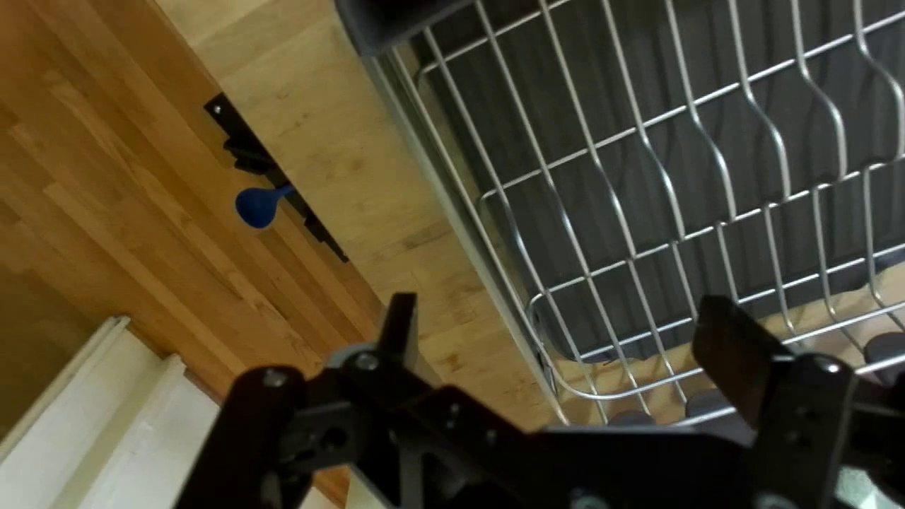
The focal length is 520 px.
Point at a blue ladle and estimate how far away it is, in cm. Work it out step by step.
Position in the image: (256, 200)
Edges: (263, 189), (267, 226)
Size in the image = √((267 - 263)² + (226 - 189)²) = 37 px
Actual size ≈ 7.5 cm
Distance from the camera = focal length · actual size / size in the image = 520 · 7.5 / 37 = 105.4 cm
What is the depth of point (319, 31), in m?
0.32
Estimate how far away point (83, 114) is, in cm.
125.5
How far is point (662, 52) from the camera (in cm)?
29.6
